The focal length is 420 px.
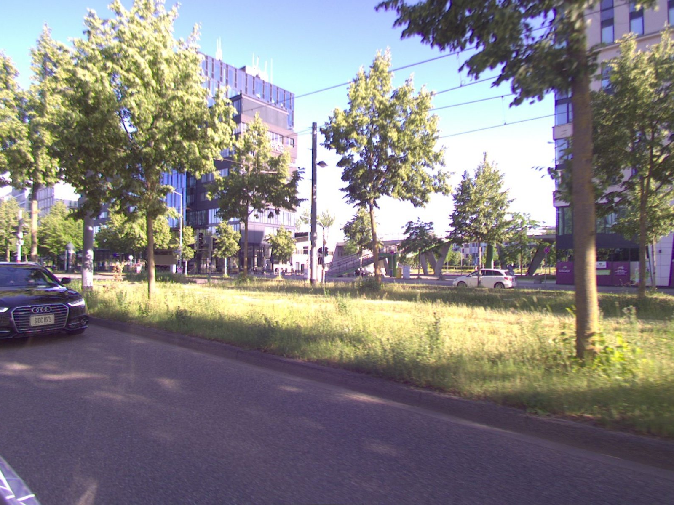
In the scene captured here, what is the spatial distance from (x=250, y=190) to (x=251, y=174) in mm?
2559

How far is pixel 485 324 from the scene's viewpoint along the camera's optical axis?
29.6 ft

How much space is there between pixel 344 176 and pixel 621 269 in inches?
1028

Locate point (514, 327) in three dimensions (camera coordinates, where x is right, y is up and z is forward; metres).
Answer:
(3.56, -1.47, 8.55)

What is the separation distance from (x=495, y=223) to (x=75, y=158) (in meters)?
25.2

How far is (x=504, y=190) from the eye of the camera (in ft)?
93.1

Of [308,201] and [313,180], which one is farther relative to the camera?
[308,201]

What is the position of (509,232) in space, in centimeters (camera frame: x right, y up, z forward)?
(1121, 125, 2766)

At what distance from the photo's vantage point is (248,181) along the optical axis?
24.0 meters

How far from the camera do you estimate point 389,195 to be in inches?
756

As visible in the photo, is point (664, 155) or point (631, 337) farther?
point (664, 155)

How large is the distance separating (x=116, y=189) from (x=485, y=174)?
2308 cm

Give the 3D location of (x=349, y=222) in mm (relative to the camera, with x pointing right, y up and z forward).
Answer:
(1054, 2420, 35400)

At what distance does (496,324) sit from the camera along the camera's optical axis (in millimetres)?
9113

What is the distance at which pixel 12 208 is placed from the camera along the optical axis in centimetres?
6264

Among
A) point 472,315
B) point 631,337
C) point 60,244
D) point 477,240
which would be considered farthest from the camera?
point 60,244

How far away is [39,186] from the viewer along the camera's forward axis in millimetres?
17443

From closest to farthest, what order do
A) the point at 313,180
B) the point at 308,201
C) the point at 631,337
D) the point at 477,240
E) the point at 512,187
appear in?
the point at 631,337 → the point at 313,180 → the point at 308,201 → the point at 512,187 → the point at 477,240

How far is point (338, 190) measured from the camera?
21.9 meters

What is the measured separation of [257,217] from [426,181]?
10.6m

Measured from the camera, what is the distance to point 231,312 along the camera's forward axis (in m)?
9.23

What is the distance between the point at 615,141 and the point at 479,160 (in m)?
16.5

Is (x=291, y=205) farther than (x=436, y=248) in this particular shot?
No
